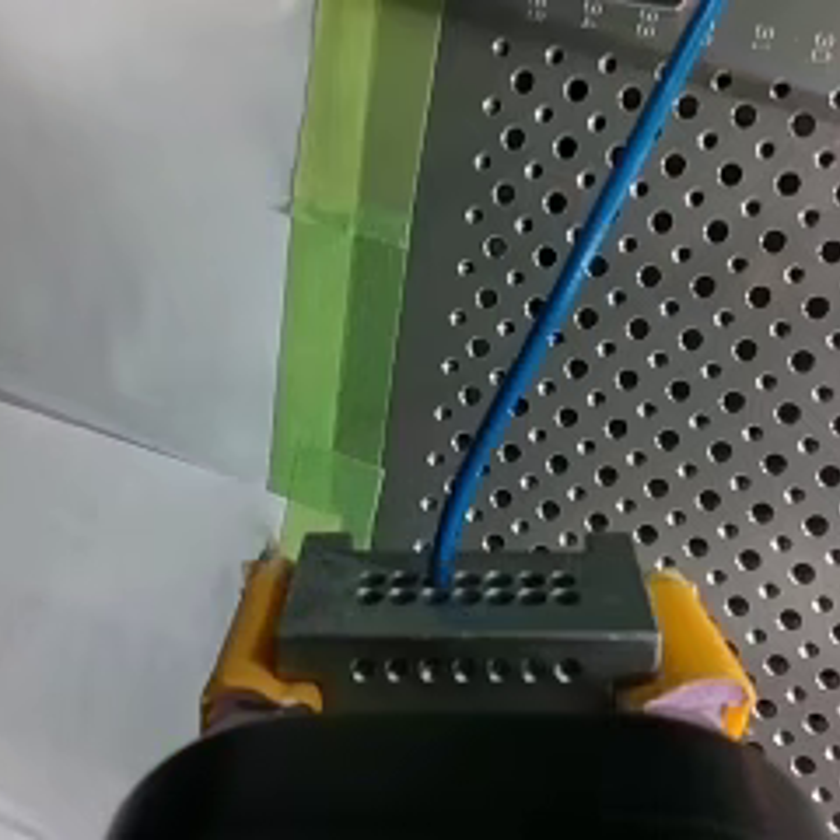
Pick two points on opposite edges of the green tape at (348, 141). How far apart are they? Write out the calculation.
Physical size ≈ 4.9 cm
Edge pixels: (287, 266), (402, 281)
Size in the image = √((402 - 287)² + (281 - 266)²) = 116 px
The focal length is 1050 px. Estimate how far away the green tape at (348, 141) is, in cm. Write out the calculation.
Depth = focal length · physical size / size in the image = 1050 · 4.9 / 116 = 44.4 cm
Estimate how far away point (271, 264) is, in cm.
43.3
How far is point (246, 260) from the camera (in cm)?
43.6
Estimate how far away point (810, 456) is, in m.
0.394
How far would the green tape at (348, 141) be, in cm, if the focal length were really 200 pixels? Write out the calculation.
Depth = focal length · physical size / size in the image = 200 · 4.9 / 116 = 8.4 cm
